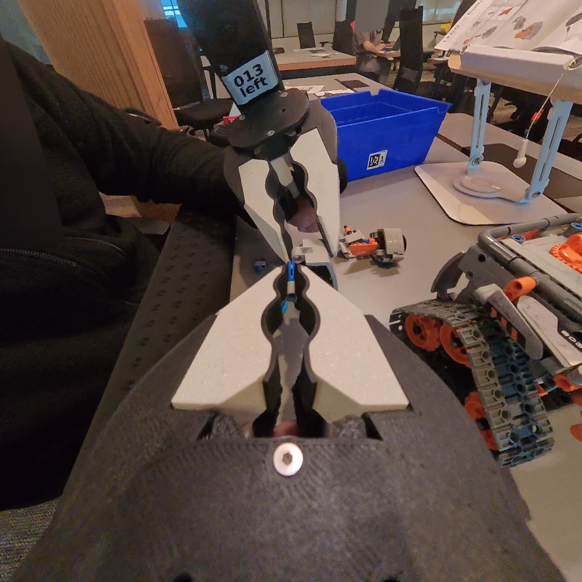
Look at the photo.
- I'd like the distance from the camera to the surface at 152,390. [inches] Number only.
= 2.6
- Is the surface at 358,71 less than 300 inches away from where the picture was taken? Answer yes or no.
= yes
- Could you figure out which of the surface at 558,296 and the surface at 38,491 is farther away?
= surface at 38,491
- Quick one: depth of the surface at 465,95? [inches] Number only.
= 88.7
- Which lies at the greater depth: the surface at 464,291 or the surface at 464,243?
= surface at 464,243
